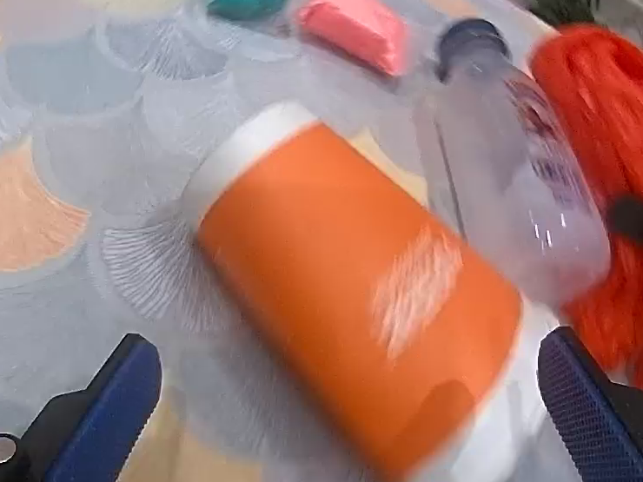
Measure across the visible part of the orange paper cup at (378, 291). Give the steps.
Physical span: about 6.4 cm
Edge pixels: (302, 382), (438, 221)
Span in pixels = sqrt((438 - 302)^2 + (382 - 221)^2) = 211 px
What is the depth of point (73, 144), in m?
0.17
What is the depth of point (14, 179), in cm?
15.2
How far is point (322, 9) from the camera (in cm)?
26.2
